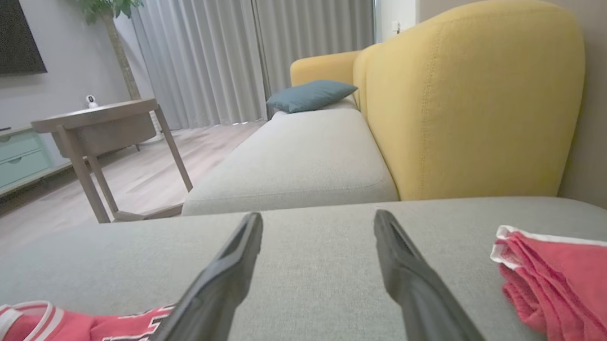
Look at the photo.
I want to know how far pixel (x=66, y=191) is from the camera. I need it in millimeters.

about 2106 mm

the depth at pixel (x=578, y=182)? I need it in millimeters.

about 493 mm

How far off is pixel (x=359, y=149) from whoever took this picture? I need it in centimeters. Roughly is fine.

about 84 cm

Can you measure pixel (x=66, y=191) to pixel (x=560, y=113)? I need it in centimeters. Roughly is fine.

about 279 cm

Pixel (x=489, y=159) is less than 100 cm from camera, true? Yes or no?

yes

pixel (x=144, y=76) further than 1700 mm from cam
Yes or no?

yes

